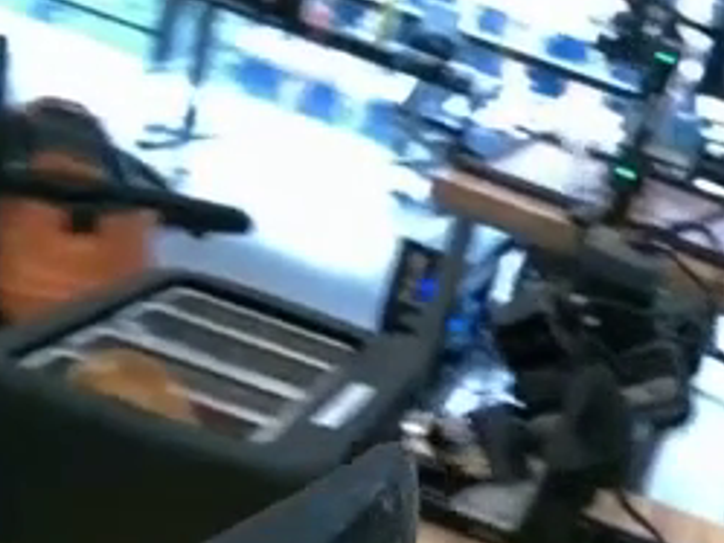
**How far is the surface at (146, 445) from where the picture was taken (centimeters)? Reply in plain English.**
Along the camera's viewing axis, the surface at (146, 445) is 54.9 cm out.

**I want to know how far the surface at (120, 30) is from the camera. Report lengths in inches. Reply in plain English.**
From the viewpoint of this photo, the surface at (120, 30) is 215.3 in away.

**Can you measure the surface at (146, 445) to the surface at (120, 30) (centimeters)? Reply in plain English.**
The distance from the surface at (146, 445) to the surface at (120, 30) is 522.1 cm.

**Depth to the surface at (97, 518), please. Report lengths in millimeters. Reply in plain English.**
In this image, the depth of the surface at (97, 518) is roughly 570 mm.

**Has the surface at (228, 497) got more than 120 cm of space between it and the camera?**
No.

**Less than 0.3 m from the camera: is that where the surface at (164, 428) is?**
No.

